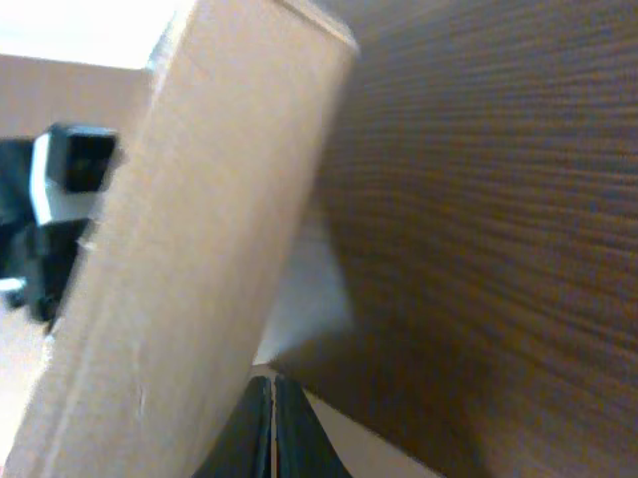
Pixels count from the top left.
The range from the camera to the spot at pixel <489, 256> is 134 mm.
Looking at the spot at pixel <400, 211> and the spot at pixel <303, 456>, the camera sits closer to the spot at pixel <303, 456>.
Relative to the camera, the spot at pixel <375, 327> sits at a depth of 185 mm.
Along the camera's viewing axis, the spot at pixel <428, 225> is 156 mm out.
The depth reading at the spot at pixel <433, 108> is 152 mm.
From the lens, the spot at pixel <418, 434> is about 162 mm away.
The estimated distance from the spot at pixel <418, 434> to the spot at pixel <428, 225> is 77 mm.
